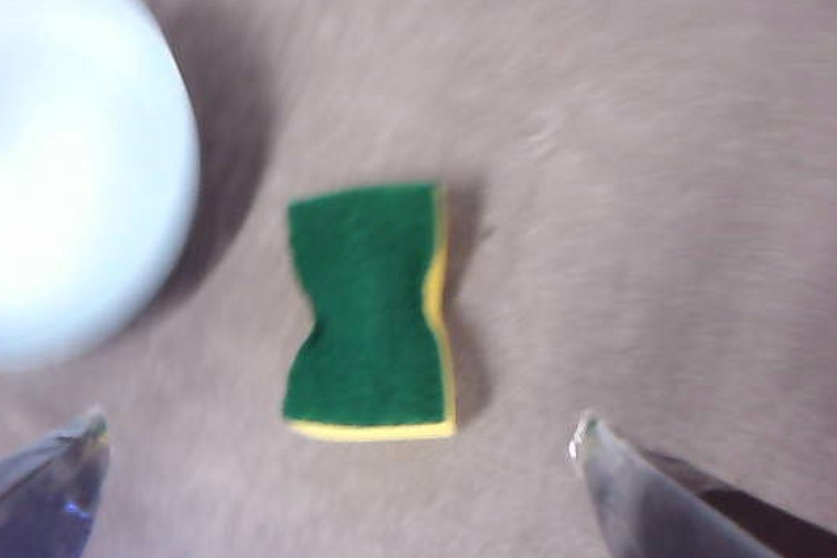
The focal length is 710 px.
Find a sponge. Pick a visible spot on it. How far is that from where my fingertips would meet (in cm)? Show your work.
Where the fingertips would meet: at (347, 432), depth ≈ 13.4 cm
Sponge: at (371, 312), depth ≈ 28.1 cm
Ahead = object depth − fingertip depth = 28.1 − 13.4 = 14.7 cm
Right of the fingertips ≈ 0.9 cm
Down from the fingertips ≈ -1.9 cm
Distance = √(ahead² + right² + down²) = √(14.7² + 0.9² + (-1.9)²) = 14.8 cm
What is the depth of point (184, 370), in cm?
34.2
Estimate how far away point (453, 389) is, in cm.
29.6
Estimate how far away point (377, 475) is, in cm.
29.8
